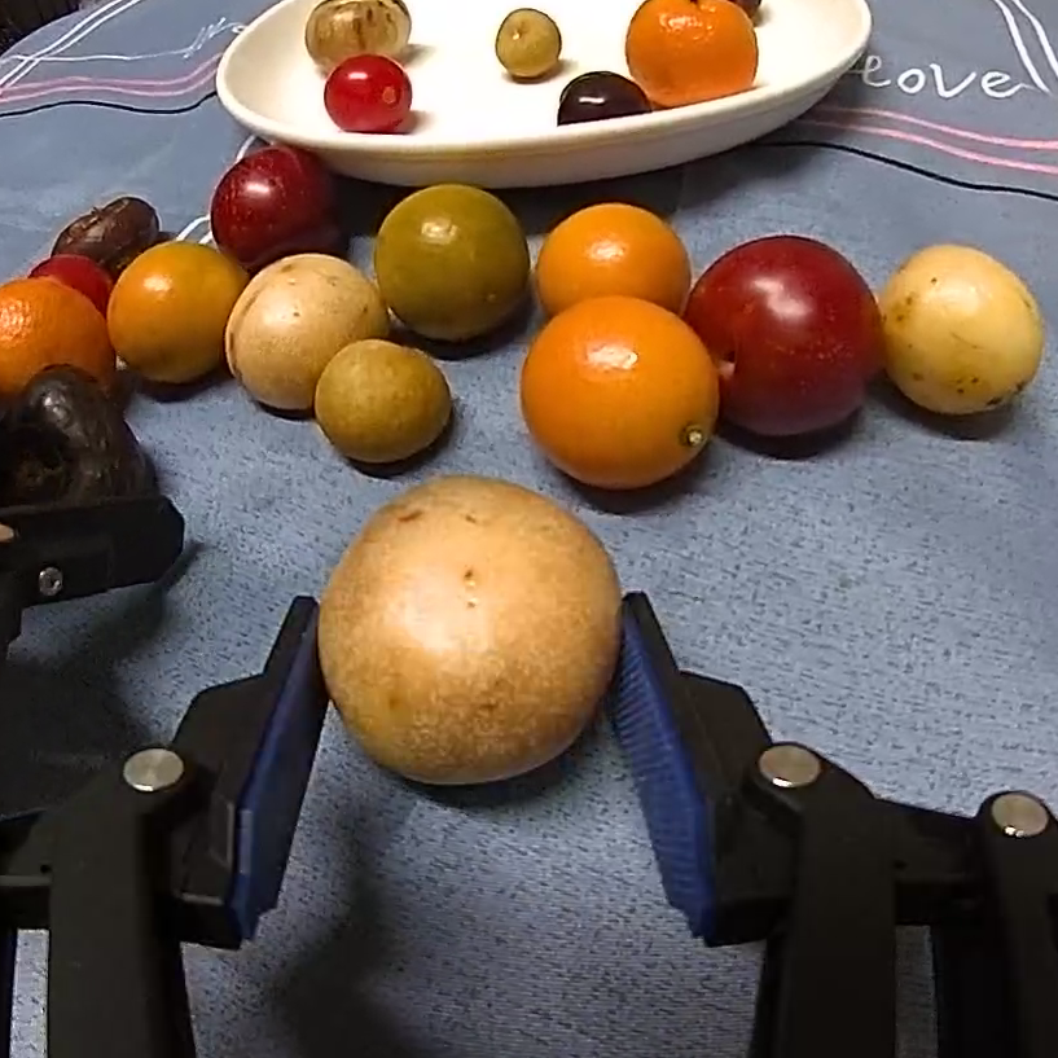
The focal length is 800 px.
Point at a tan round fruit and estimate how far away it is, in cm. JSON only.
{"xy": [468, 627], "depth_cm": 9.7}
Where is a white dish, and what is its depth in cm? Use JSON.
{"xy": [797, 87], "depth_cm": 20.1}
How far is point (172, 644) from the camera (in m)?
0.15
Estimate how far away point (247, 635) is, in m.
0.15
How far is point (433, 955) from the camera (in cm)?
10.2
